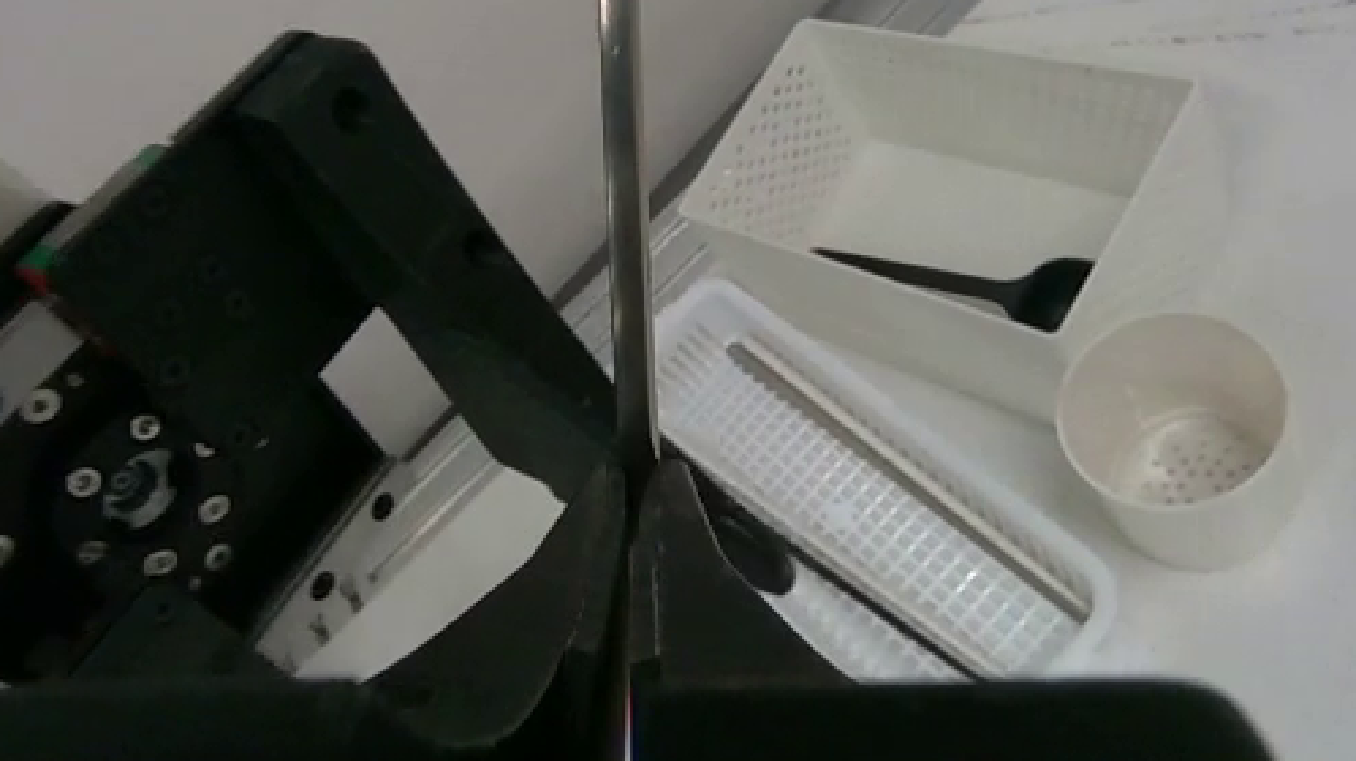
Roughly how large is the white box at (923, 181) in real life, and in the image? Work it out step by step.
Actual size ≈ 22.3 cm
Edges: (737, 115), (1203, 282)
Size in the image = √((1203 - 737)² + (282 - 115)²) = 495 px
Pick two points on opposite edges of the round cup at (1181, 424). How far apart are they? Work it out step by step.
Actual size ≈ 9.3 cm
Edges: (1110, 333), (1270, 539)
Size in the image = √((1270 - 1110)² + (539 - 333)²) = 261 px
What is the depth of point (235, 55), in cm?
55.5
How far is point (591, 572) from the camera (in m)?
0.101
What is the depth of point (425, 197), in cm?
18.4
